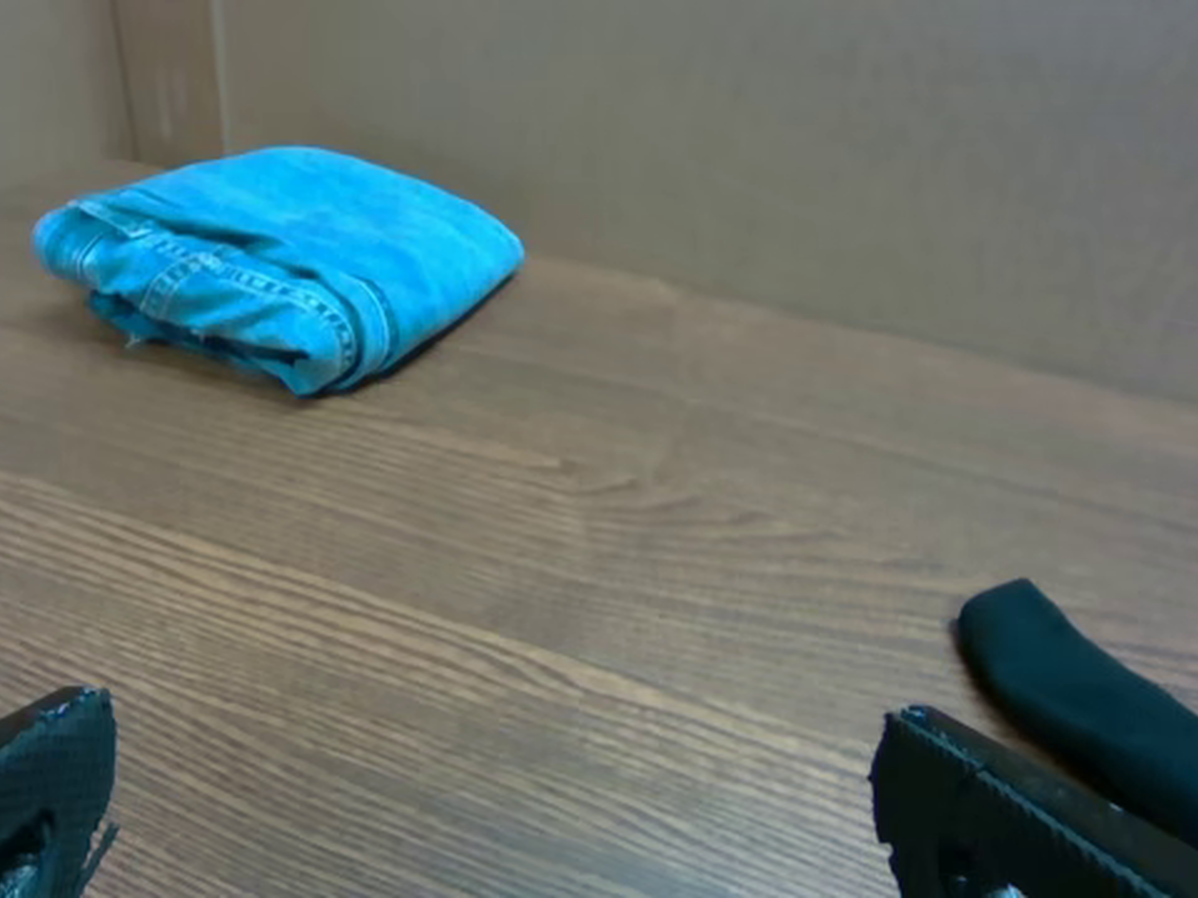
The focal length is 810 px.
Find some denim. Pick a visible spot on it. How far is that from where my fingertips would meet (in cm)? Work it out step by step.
Where the fingertips would meet: pixel (495, 737), depth: about 9.5 cm
Denim: pixel (280, 258), depth: about 42.8 cm
Ahead = object depth - fingertip depth = 42.8 - 9.5 = 33.3 cm
Right of the fingertips: about -11.7 cm
Down from the fingertips: about -13.6 cm
Straight-line distance = sqrt(ahead^2 + right^2 + down^2) = sqrt(33.3^2 + (-11.7)^2 + (-13.6)^2) = 37.8 cm
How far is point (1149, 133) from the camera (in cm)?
47.8
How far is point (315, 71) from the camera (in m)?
0.607
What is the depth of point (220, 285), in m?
0.407
